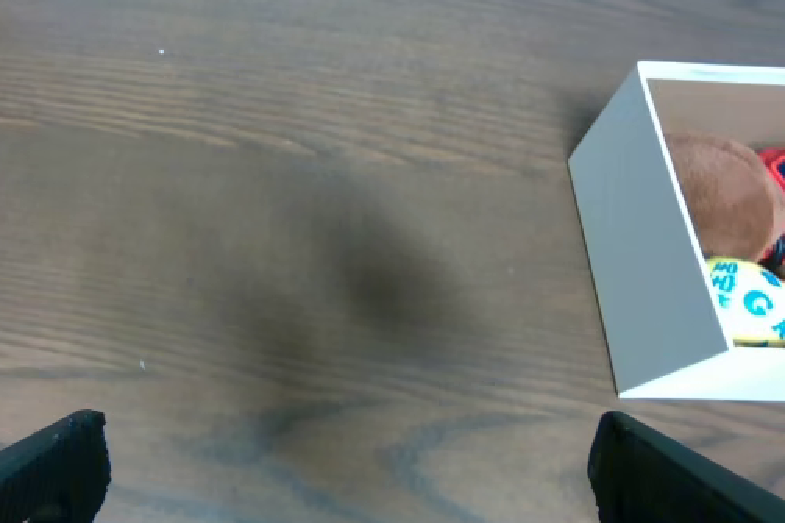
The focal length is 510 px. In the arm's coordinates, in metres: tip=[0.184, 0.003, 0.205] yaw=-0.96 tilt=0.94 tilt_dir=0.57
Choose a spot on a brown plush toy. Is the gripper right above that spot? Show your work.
Brown plush toy: at (735, 199)
Spot straight below the gripper: (320, 494)
Gap right in the picture ≈ 0.234 m
Gap up in the picture ≈ 0.153 m
Picture right, in the arm's axes = (cos(yaw), sin(yaw)) = (cos(-0.96), sin(-0.96)) = (0.574, -0.819)
Picture up, in the arm's axes = (-sin(yaw), cos(yaw)) = (0.819, 0.574)
Move = gap right × picture right + gap up × picture up = 0.234 × (0.574, -0.819) + 0.153 × (0.819, 0.574) = (0.260, -0.104) m
New position = tip + move = (0.184, 0.003) + (0.260, -0.104) = (0.444, -0.101) m
Length of the move = √(0.260² + (-0.104)²) = 0.280 m
Lined up (within 0.02 m)? 0.280 ≥ 0.02, so no
